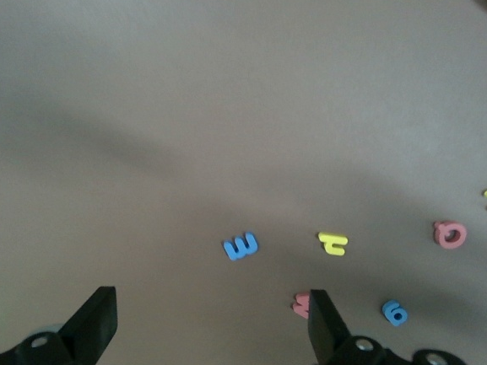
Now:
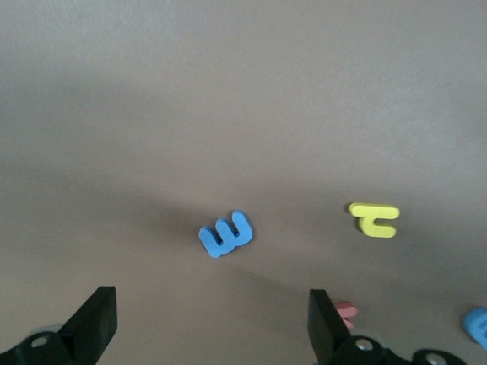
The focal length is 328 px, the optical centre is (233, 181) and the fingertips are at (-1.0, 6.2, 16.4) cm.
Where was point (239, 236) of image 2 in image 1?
[249, 248]
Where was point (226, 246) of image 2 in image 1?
[240, 253]
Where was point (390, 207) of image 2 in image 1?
[342, 237]
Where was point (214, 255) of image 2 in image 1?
[232, 259]
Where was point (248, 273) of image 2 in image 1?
[253, 272]
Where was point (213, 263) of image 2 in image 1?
[231, 264]
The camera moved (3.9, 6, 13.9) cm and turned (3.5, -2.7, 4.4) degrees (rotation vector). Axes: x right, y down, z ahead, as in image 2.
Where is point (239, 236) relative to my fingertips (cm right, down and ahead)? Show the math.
Match in image 1: (249, 248)
Lens distortion: small
Corrected for the turn = (249, 248) rotated by (-3.5, 2.7, -4.4) degrees = (271, 267)
Disparity in x = 271 - 239 = 32 px
Pixels from centre = 271 - 233 = 38 px
Depth = (focal length × move right - pixels from centre × move ahead) / disparity = (328 × 3.9 - 38 × 13.9) / 32 = (1279.2 - 528.2) / 32 = 751 / 32 = 23.5 cm
Right of the camera = (x - centre x) × depth / focal length = (239 - 233) × 23.5 / 328 = 0.4 cm
Down from the camera = (y - centre y) × depth / focal length = (236 - 181) × 23.5 / 328 = 3.9 cm
From the fingertips = (right, down, depth) - fingertips = (0.4, 3.9, 23.5) - (-1.0, 6.2, 16.4) = (1.4, -2.3, 7.1) cm
Between the fingers? no
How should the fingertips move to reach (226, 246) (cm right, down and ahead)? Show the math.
Match in image 1: (240, 253)
Lens distortion: small
Corrected for the turn = (240, 253) rotated by (-3.5, 2.7, -4.4) degrees = (262, 273)
Disparity in x = 262 - 226 = 36 px
Pixels from centre = 262 - 233 = 29 px
Depth = (focal length × move right - pixels from centre × move ahead) / disparity = (328 × 3.9 - 29 × 13.9) / 36 = (1279.2 - 403.1) / 36 = 876.1 / 36 = 24.3 cm
Right of the camera = (x - centre x) × depth / focal length = (226 - 233) × 24.3 / 328 = -0.5 cm
Down from the camera = (y - centre y) × depth / focal length = (246 - 181) × 24.3 / 328 = 4.8 cm
From the fingertips = (right, down, depth) - fingertips = (-0.5, 4.8, 24.3) - (-1.0, 6.2, 16.4) = (0.5, -1.4, 7.9) cm
Between the fingers? no
